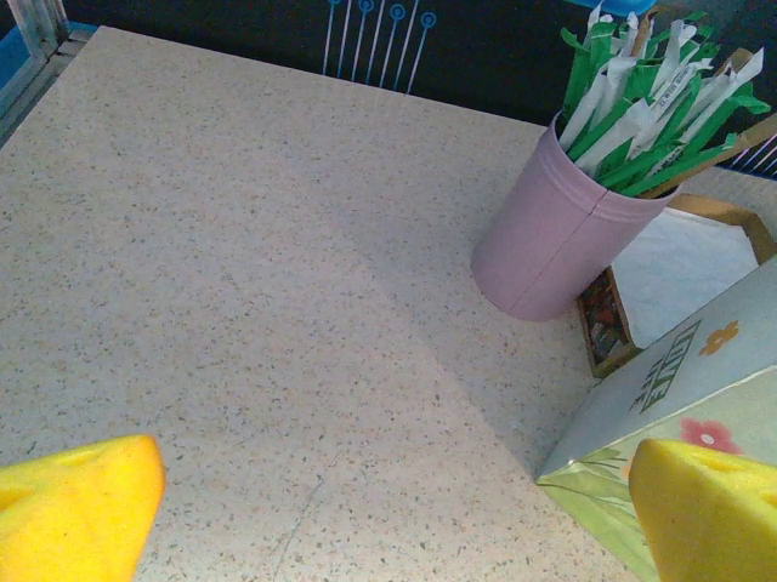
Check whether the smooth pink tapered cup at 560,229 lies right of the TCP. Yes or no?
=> yes
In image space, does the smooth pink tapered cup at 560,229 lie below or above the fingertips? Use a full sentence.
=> In the frame, the smooth pink tapered cup at 560,229 is above the fingertips.
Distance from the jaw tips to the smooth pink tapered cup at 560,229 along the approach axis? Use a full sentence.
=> Only counting the approach direction, the smooth pink tapered cup at 560,229 is forward of the fingertip plane by 26.3 cm.
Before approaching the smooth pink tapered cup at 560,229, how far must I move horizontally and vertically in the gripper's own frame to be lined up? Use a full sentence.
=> Aligning the claw with the smooth pink tapered cup at 560,229 in the gripper's frame takes 12.0 cm to the right and 4.5 cm down.
